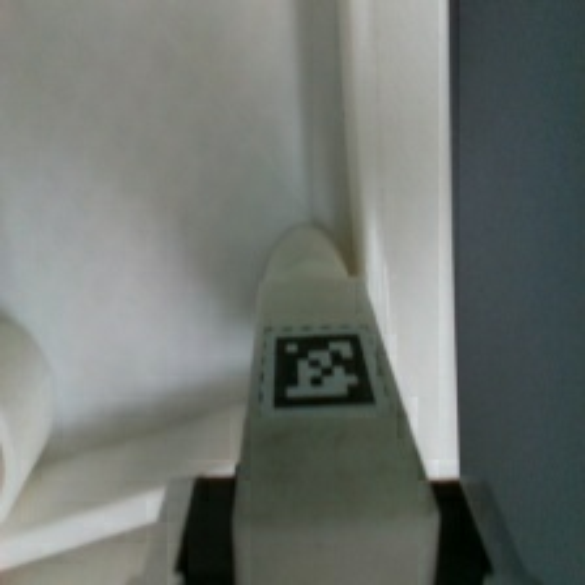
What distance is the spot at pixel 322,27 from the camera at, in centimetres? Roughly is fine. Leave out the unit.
14
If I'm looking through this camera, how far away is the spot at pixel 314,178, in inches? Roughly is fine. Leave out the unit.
6
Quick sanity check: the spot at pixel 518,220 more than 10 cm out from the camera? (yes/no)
Yes
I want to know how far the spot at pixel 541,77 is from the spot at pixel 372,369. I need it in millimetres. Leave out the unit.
108
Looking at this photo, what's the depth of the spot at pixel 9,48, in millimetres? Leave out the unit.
135
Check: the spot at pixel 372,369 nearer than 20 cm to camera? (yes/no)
Yes
